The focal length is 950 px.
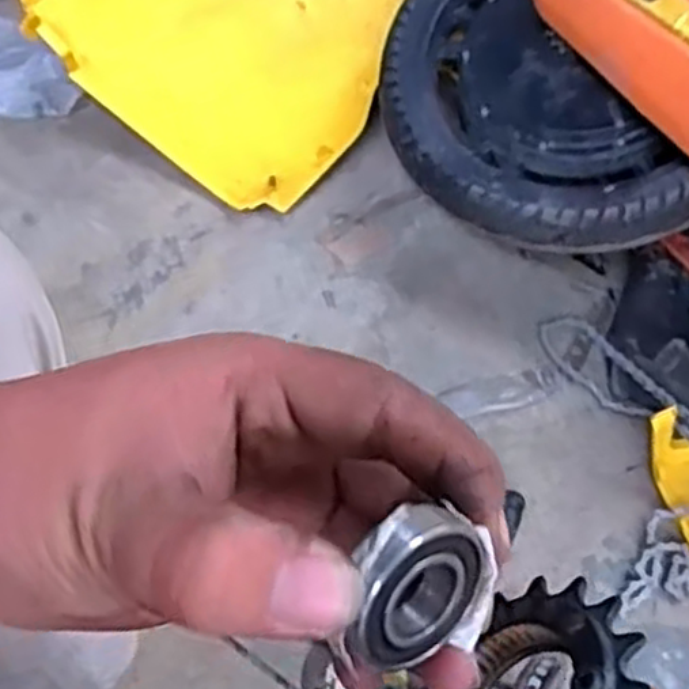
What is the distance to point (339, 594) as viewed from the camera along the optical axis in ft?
0.59

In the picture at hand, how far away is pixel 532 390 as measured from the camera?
891 millimetres

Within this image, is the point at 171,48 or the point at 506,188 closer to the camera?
the point at 506,188

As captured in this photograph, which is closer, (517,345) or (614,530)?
(614,530)

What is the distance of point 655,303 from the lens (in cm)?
90.4

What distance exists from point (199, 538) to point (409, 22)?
86.5 centimetres

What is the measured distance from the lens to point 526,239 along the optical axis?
2.765ft

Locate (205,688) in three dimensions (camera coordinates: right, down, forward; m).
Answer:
(-0.116, 0.287, 0.787)

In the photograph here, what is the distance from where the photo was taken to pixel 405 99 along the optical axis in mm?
968

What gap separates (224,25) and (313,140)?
6.24 inches

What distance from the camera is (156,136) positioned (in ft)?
3.37

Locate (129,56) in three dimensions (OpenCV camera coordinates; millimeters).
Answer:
(-222, -298, 1020)

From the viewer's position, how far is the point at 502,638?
0.761ft

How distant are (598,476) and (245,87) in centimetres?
54.5

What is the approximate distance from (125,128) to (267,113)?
0.493 ft

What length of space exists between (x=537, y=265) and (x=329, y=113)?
0.27 metres

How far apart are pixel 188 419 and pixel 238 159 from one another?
2.747 ft

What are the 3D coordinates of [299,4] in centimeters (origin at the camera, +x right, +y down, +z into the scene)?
(-4.7, -36.4, 105.0)

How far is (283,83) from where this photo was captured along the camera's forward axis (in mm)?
1032

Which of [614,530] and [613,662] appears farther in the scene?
[614,530]

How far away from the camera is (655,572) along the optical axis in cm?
79.4

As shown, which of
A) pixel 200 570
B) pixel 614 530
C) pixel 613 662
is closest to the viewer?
pixel 200 570

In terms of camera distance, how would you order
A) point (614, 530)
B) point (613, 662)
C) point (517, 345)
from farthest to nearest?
point (517, 345)
point (614, 530)
point (613, 662)
